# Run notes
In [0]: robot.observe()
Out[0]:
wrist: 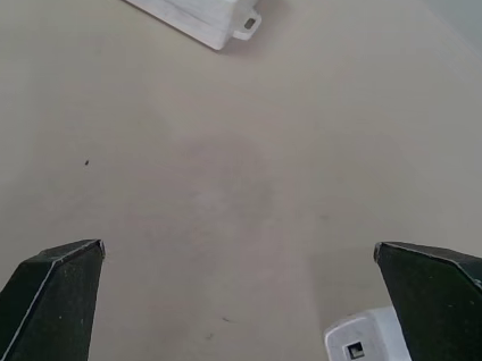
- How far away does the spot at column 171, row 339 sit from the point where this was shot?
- Roughly 15 cm from the viewpoint.
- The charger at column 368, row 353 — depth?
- I'd estimate 15 cm.
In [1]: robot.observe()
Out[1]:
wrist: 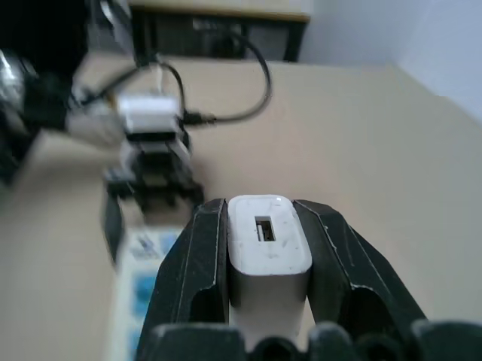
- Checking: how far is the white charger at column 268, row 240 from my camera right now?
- The depth is 8 cm.
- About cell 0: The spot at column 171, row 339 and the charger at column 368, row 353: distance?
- Approximately 7 cm.
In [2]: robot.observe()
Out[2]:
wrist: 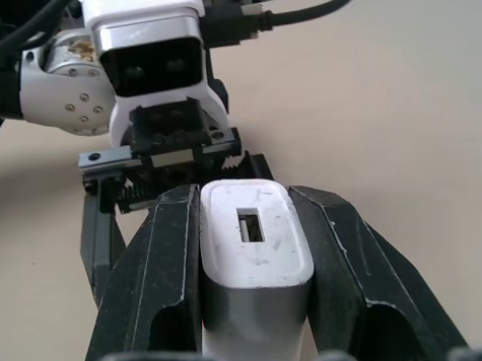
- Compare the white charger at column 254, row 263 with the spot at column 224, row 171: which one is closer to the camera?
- Closer: the white charger at column 254, row 263
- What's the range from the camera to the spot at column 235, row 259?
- Roughly 8 cm.
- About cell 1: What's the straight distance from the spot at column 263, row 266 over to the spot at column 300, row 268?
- I get 1 cm.
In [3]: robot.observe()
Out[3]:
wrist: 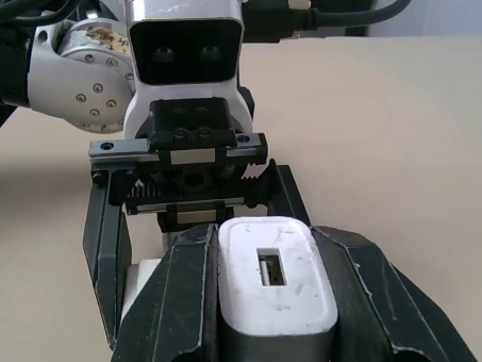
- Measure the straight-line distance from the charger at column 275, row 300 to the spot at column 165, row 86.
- ~12 cm
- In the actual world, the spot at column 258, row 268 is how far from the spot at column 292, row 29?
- 12 cm
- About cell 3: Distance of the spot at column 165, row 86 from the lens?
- About 18 cm.
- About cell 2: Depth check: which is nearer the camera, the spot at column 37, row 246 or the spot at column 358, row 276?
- The spot at column 358, row 276, I think.
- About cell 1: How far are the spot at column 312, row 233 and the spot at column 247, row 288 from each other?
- Roughly 2 cm in a straight line.
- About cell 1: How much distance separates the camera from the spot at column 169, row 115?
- I'd estimate 25 cm.
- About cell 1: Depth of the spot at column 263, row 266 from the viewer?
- Maybe 7 cm.
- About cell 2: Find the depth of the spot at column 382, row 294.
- About 6 cm.
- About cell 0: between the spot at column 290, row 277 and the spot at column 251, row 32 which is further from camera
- The spot at column 251, row 32 is more distant.
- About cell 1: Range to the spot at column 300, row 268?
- Around 7 cm.
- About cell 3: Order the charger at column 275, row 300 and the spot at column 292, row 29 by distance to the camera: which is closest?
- The charger at column 275, row 300 is closest.
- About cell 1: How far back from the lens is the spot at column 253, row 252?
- I'd estimate 8 cm.
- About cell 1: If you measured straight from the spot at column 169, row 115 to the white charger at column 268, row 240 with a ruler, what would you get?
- I'd say 19 cm.
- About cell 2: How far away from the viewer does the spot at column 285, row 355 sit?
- The camera is 9 cm from the spot at column 285, row 355.
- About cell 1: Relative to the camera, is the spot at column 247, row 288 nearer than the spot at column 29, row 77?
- Yes
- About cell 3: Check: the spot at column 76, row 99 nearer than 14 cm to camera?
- No
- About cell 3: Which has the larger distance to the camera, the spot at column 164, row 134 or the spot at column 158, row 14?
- The spot at column 164, row 134 sits farther back.
